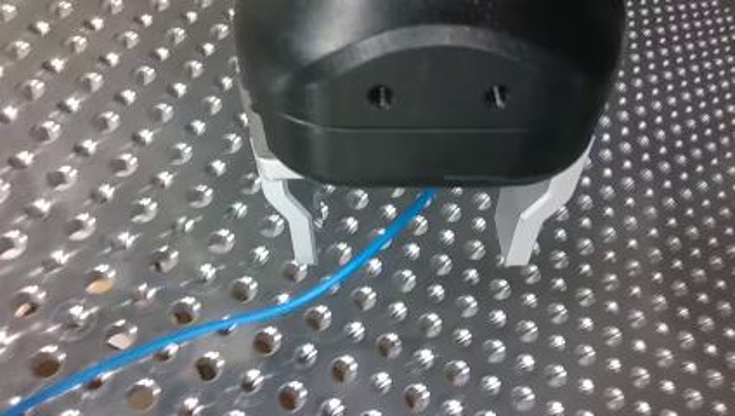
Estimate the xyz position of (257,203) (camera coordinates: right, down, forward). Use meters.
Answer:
(-0.045, -0.008, 0.203)

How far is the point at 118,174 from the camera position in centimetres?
18.9

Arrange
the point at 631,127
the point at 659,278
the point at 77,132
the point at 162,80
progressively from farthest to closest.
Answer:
1. the point at 631,127
2. the point at 659,278
3. the point at 162,80
4. the point at 77,132

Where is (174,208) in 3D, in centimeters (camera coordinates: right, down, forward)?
(-7.2, -0.6, 19.0)

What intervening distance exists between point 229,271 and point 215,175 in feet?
0.132

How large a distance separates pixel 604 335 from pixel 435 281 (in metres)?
0.082

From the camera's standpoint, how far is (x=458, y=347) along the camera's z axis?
203mm

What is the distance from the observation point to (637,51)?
14.80 inches

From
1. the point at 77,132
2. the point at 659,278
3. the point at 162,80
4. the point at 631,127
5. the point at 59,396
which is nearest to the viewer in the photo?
the point at 59,396

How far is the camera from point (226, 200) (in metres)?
0.199

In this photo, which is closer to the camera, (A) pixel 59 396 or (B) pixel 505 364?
(A) pixel 59 396

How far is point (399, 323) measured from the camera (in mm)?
200

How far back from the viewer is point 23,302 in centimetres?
15.8

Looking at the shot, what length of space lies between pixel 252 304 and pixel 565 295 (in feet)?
0.457

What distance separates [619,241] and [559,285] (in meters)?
0.052

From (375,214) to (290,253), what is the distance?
0.140ft

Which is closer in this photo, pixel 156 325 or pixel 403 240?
pixel 156 325

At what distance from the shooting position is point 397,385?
0.187 metres

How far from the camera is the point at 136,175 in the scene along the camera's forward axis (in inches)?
7.53

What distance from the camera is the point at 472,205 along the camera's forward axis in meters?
0.244

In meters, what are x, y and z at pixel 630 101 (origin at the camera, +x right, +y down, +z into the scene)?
(0.164, -0.079, 0.339)

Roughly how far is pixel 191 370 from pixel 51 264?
0.182ft

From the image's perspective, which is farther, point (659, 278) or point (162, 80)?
point (659, 278)
